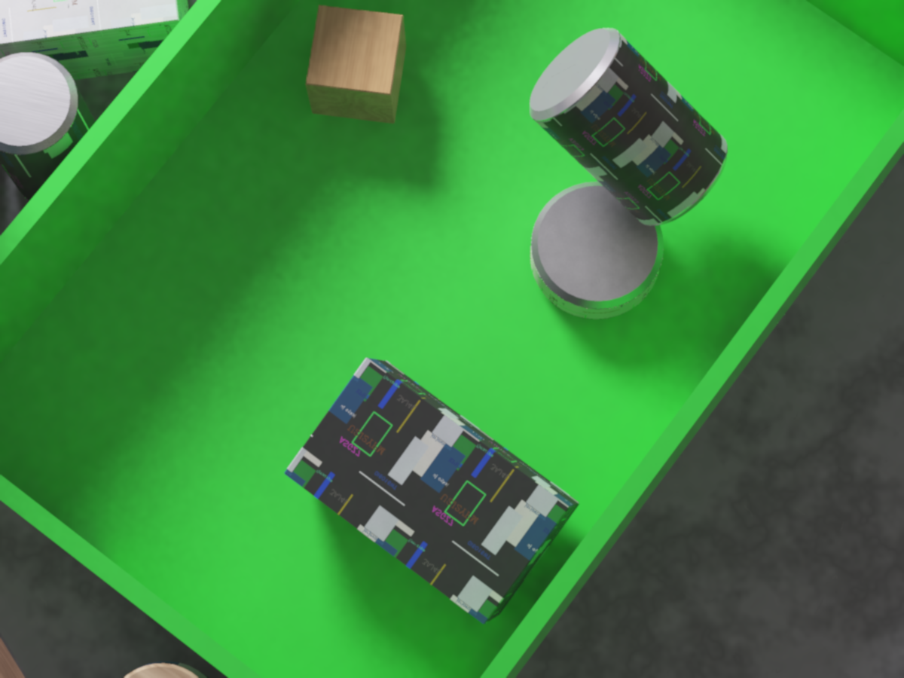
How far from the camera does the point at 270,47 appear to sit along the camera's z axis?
140.3 centimetres

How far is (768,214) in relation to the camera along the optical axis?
4.492 feet

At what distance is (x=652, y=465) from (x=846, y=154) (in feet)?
0.970

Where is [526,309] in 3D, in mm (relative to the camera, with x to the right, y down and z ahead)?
(49, -19, 1356)

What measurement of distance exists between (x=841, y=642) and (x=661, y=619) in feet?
0.373

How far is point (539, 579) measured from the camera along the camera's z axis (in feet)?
4.311

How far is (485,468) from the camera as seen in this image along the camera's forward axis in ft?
4.104

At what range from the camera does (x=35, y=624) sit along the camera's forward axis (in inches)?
51.77

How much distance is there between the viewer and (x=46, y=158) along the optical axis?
128.1cm

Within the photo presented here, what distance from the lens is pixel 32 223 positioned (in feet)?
4.110

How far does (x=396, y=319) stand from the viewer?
1.356 meters

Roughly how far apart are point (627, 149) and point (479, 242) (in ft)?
0.491

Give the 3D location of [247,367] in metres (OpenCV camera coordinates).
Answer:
(-0.133, 0.018, 1.350)

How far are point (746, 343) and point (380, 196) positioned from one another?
0.283 meters

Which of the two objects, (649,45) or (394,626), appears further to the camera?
(649,45)

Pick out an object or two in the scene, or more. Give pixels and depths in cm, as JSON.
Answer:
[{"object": "box", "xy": [432, 489], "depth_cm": 125.6}, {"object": "cube", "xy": [356, 64], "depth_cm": 134.0}]
